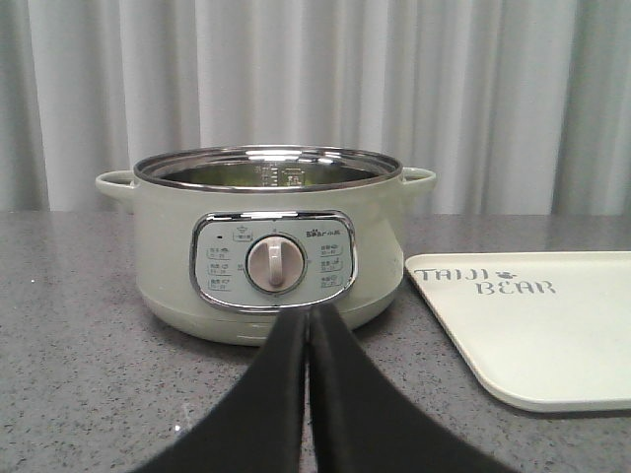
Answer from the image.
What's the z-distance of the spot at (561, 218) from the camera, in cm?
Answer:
I'd estimate 78.4 cm.
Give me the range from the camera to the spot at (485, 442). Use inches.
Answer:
Around 11.5 in.
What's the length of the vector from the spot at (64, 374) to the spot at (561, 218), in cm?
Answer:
approx 73.0 cm
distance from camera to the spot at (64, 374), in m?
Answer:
0.360 m, roughly.
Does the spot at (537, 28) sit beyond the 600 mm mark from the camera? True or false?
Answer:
True
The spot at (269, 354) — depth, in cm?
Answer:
9.2 cm from the camera.
